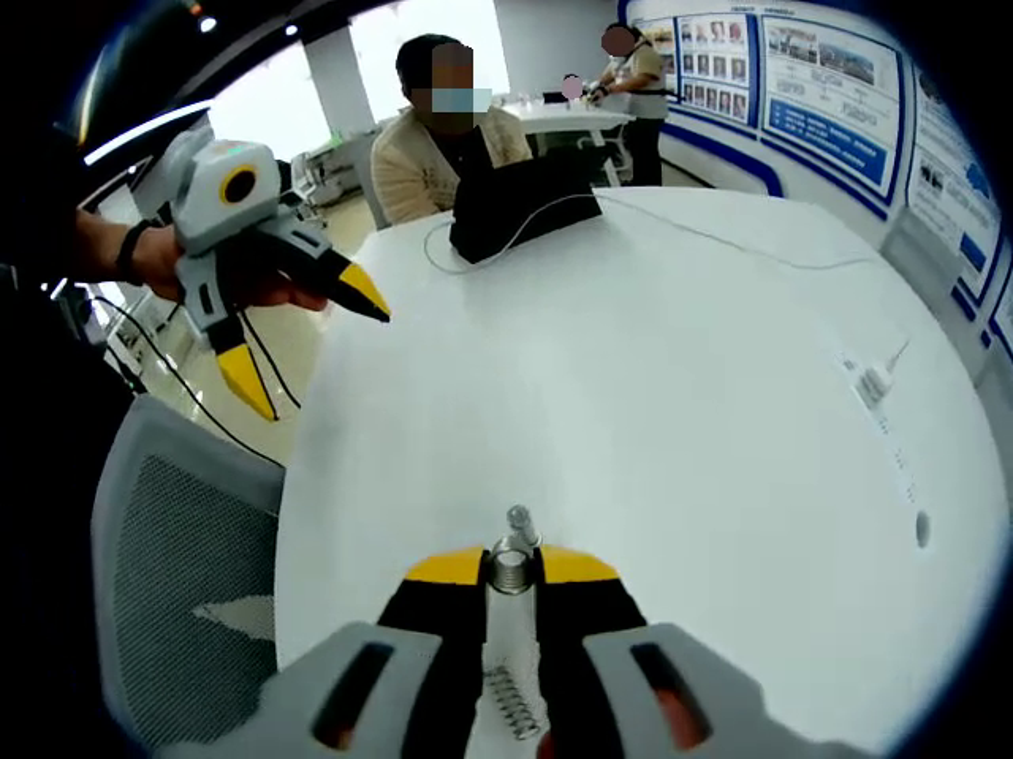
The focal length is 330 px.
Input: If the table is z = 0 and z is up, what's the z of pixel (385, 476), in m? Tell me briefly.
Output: Measured up from the table, pixel (385, 476) is at 0.000 m.
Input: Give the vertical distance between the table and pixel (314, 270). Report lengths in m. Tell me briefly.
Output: Measured up from the table, pixel (314, 270) is at 0.132 m.
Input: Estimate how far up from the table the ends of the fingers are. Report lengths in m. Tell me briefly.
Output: The fingertips are 0.077 m off the table.
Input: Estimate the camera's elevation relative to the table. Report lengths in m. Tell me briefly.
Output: The camera is 0.214 m above the table.
